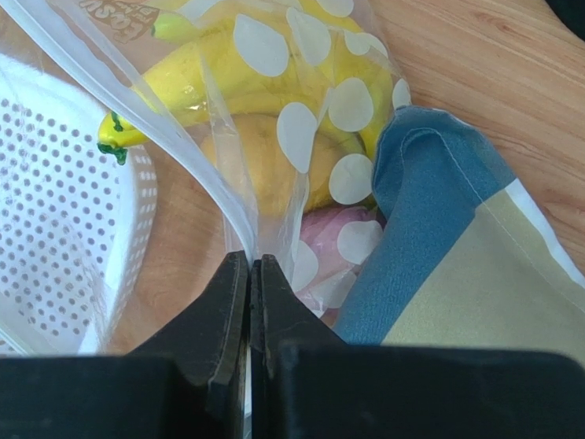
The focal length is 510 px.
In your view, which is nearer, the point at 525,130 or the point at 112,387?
the point at 112,387

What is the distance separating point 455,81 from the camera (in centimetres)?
33.2

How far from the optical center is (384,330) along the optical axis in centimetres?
23.7

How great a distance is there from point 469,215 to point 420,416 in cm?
24.4

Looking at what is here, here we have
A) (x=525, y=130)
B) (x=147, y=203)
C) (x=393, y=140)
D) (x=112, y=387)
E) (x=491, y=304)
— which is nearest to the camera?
(x=112, y=387)

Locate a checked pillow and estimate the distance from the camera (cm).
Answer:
[506,315], 23.6 cm

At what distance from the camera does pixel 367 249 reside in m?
0.265

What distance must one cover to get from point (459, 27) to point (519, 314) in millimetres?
187

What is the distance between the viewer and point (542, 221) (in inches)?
11.15

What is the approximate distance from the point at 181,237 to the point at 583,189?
26.9 centimetres

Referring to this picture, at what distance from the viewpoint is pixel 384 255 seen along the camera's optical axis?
0.251 meters

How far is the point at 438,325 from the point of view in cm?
22.8

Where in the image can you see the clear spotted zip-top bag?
[105, 79]

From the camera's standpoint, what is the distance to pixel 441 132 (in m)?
0.274

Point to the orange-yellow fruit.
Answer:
(270, 167)

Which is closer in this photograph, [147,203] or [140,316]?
[147,203]

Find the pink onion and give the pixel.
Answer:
(325, 252)

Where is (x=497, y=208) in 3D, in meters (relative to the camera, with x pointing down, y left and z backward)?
(-0.006, -0.108, -0.278)

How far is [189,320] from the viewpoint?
0.306 ft

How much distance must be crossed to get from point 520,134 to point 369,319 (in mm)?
168

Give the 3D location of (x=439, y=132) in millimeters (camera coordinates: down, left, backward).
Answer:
(-46, -77, -274)
